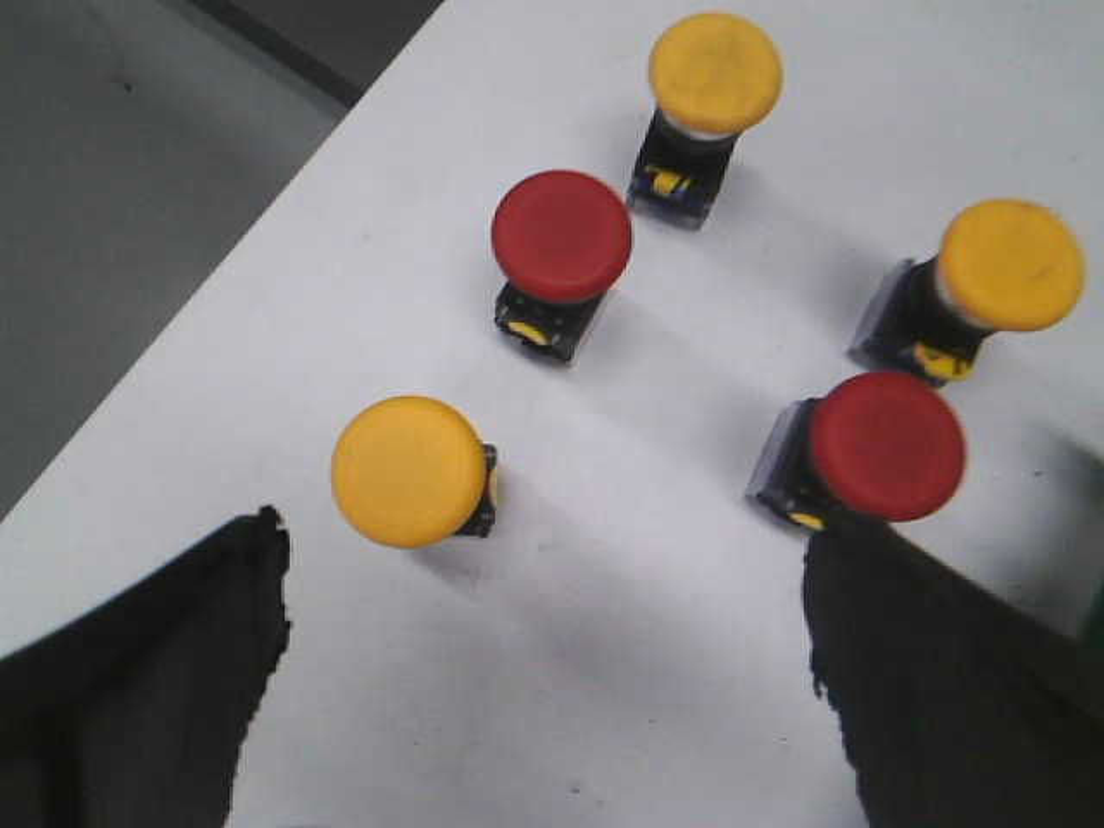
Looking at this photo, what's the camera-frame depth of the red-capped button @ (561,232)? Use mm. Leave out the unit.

225

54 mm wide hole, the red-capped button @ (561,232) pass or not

Yes.

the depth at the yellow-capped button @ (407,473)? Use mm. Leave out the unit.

209

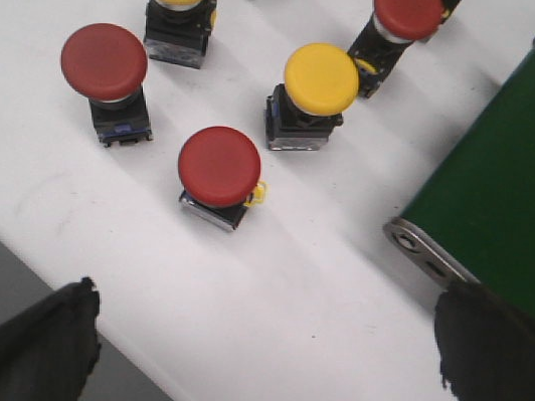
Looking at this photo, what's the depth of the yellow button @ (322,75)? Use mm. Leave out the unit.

242

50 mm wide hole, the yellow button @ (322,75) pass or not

Yes.

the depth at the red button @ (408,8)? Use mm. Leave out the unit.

259

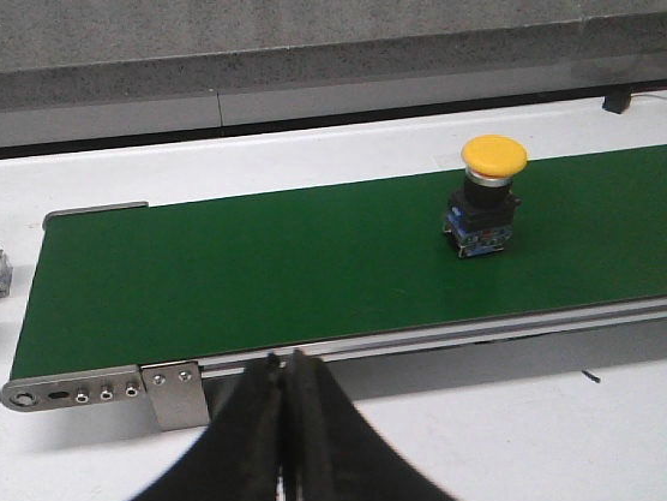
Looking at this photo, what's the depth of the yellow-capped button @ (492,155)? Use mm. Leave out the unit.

358

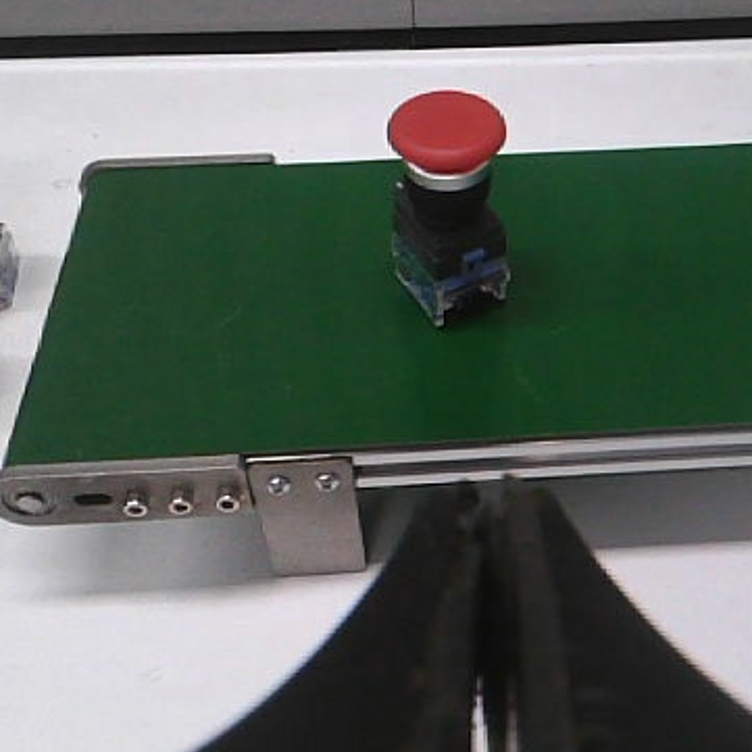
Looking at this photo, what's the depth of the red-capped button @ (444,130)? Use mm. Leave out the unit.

320

